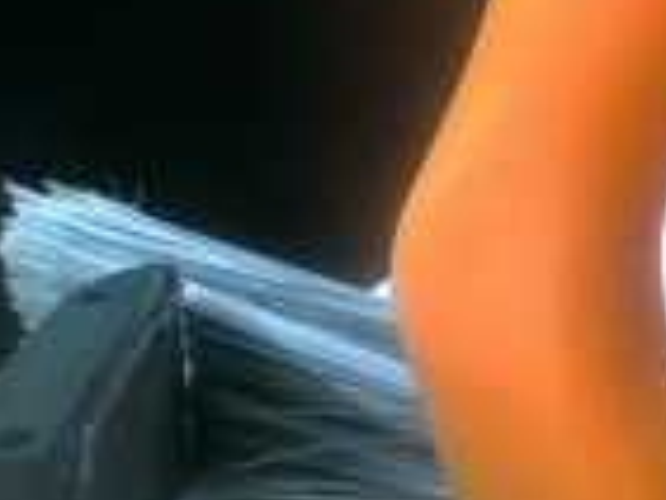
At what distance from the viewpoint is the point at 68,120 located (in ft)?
3.68

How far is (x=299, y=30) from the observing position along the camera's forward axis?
1.24 meters

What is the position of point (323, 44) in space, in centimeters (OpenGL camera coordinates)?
(-1.0, 25.0, -125.8)

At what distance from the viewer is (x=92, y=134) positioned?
3.713ft

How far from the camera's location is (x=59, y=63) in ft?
3.65

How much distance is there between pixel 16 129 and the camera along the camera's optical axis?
109.7cm

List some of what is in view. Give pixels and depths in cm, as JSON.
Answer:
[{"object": "handle", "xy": [606, 294], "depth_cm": 7.7}]

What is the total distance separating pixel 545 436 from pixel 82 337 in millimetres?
39

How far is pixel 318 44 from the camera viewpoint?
1256 millimetres

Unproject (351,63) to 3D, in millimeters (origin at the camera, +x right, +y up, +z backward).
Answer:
(25, 231, -1279)

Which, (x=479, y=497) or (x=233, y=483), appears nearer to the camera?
(x=479, y=497)

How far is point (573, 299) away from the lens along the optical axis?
0.08 metres

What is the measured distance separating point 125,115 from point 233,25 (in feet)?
0.56

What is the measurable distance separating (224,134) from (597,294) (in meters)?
1.14

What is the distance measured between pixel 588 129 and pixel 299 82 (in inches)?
46.78

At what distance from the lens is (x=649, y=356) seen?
0.08m
